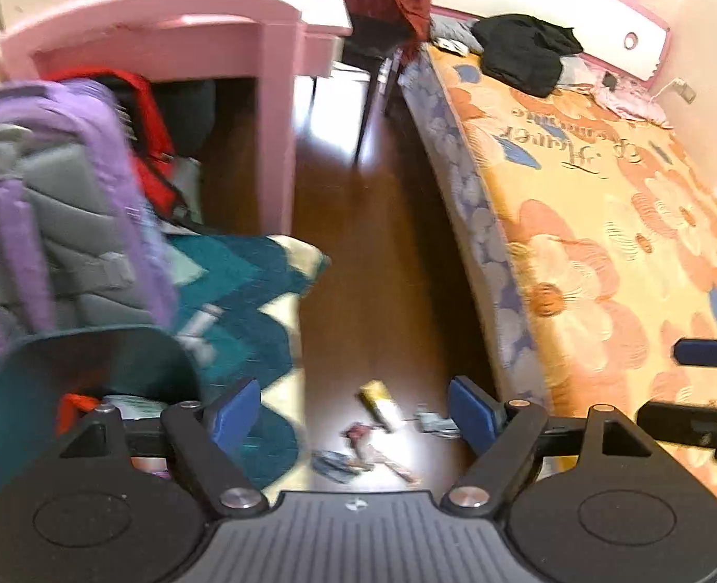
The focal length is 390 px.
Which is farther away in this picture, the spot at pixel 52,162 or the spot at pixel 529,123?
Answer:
The spot at pixel 529,123
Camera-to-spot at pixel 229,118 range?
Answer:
1.424 m
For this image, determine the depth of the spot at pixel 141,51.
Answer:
0.429 m
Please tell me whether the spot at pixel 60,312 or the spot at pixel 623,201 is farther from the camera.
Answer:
The spot at pixel 623,201
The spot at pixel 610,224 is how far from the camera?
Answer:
0.877 m
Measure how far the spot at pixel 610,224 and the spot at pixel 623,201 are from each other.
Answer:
0.171 m
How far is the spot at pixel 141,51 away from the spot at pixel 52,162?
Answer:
0.283 m
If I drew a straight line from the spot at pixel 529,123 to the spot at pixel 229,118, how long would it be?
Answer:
1.138 m
